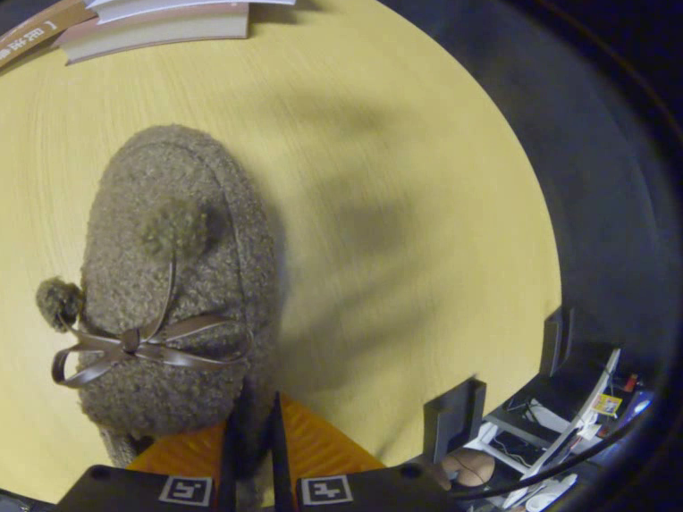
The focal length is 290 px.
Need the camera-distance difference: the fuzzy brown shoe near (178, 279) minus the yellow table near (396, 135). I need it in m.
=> approx. -0.123 m
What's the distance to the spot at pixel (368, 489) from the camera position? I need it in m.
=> approx. 0.053 m
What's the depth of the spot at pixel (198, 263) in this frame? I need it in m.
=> approx. 0.088 m
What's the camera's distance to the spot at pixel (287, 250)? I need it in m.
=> approx. 0.162 m
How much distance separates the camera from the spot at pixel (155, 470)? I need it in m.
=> approx. 0.051 m
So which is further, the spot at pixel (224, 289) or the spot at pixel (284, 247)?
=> the spot at pixel (284, 247)
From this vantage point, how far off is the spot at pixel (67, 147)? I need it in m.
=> approx. 0.121 m
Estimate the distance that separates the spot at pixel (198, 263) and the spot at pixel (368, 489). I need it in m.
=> approx. 0.096 m
